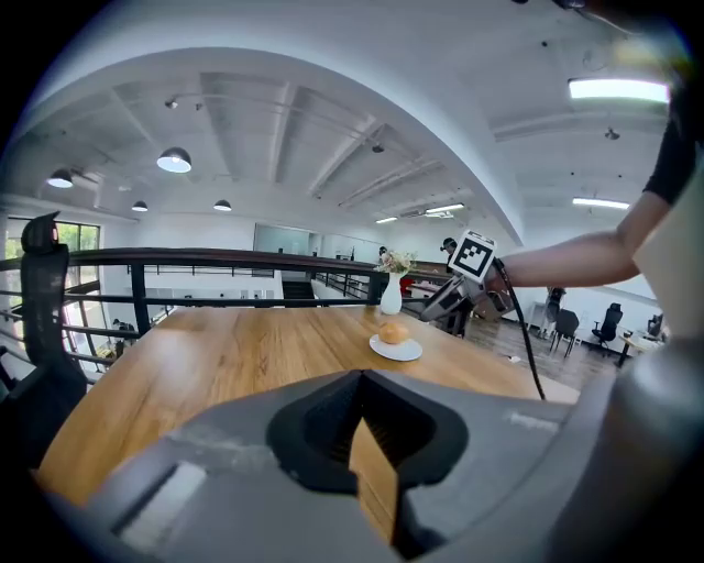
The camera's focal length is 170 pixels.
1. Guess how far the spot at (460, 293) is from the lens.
About 0.281 m
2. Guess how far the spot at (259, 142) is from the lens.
About 2.919 m
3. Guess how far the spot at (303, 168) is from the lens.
About 4.215 m
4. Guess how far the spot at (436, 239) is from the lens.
About 4.957 m
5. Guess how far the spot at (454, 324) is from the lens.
About 1.740 m
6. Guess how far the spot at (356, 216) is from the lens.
About 5.770 m
